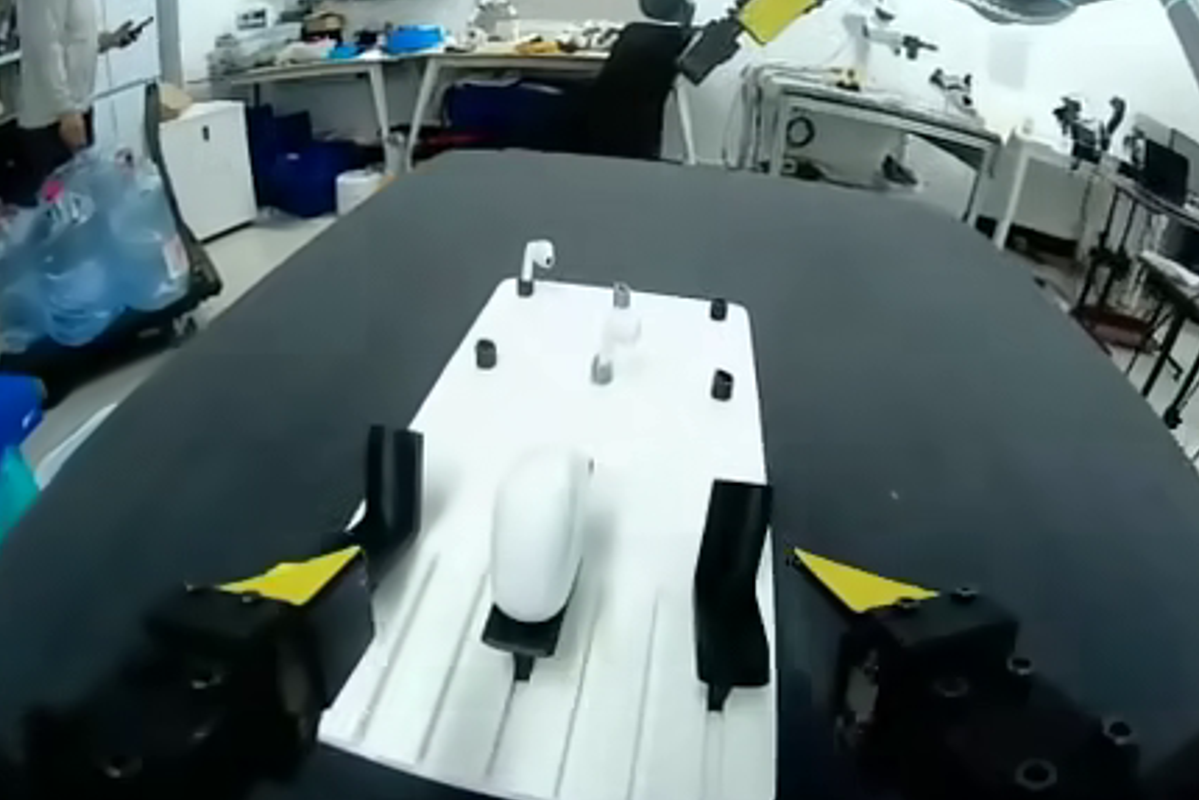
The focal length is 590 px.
Operator: Does the white case fit in 3.9 cm of space side to side?
Robot: Yes.
Operator: How far away does the white board sit from the point where this was shot? Round it.
Robot: Approximately 15 cm.
Operator: Estimate how far from the lens the white case is. Round it.
Robot: Approximately 16 cm.
Operator: How far is the empty black stand at [731, 592] away from the white case at [539, 528]? Round it.
Robot: Approximately 6 cm.
Operator: Looking at this photo, what's the depth of the empty black stand? Round it.
Robot: Approximately 17 cm.
